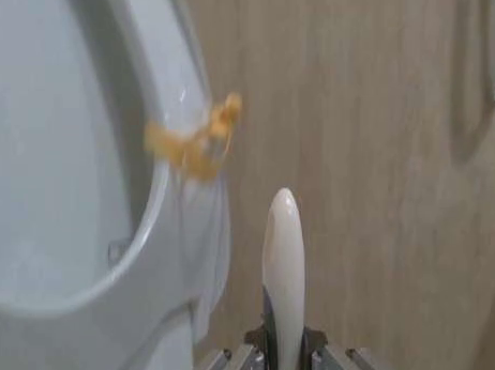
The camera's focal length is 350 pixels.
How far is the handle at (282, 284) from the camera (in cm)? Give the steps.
Real span: about 2.3 cm
Edges: (263, 284), (304, 284)
Span in pixels = 304 - 263 = 41 px
Depth = focal length * real span / span in pixels = 350 * 2.3 / 41 = 19.6 cm
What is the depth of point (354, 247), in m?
0.584
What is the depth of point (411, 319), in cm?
55.5
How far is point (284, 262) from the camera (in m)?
0.192
